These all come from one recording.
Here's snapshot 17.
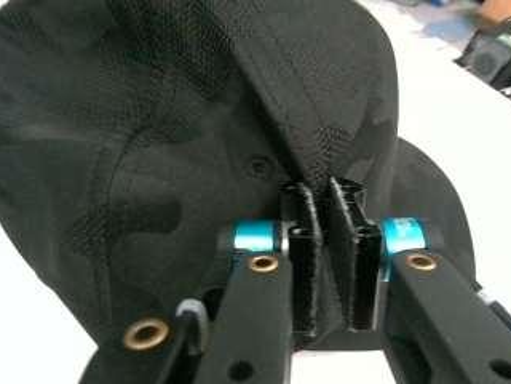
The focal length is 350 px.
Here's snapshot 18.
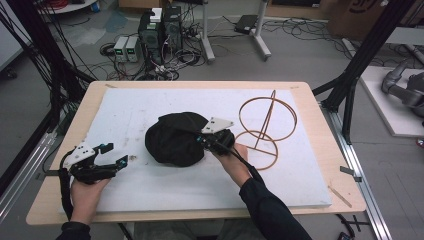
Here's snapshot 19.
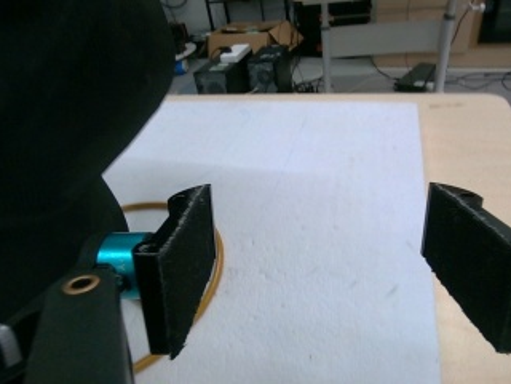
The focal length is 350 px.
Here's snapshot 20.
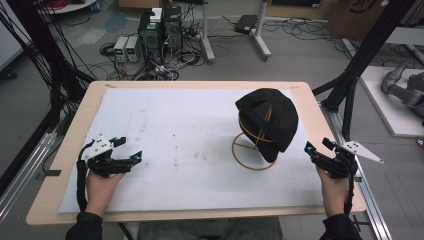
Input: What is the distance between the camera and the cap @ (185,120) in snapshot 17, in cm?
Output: 10.3cm
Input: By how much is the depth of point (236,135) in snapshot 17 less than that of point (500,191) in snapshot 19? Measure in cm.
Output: 14.8cm
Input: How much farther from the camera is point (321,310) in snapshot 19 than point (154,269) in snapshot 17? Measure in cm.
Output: 8.5cm
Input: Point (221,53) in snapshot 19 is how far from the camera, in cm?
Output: 182.2cm
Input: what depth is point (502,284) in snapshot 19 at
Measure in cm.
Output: 6.9cm
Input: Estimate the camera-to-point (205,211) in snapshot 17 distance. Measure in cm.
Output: 11.1cm
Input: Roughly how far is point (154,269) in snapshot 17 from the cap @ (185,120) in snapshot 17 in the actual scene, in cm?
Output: 4.7cm
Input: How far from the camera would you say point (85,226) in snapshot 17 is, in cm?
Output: 10.2cm
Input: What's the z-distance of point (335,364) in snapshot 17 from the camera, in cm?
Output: 15.6cm
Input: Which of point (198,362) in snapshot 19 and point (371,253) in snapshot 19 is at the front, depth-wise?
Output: Point (198,362) in snapshot 19
